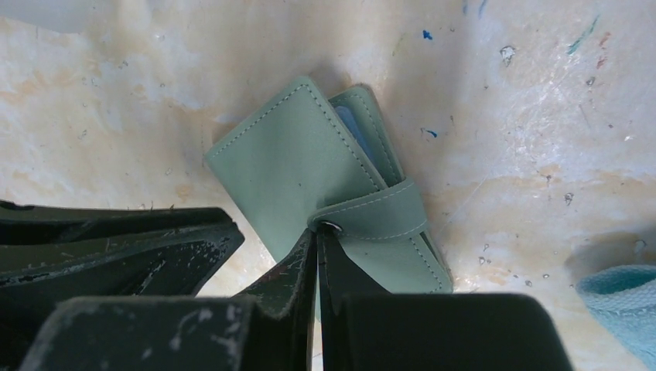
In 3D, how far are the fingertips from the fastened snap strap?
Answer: roughly 3.3 cm
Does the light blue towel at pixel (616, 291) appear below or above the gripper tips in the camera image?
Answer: Below.
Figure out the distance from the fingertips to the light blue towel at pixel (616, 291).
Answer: About 11.2 cm.
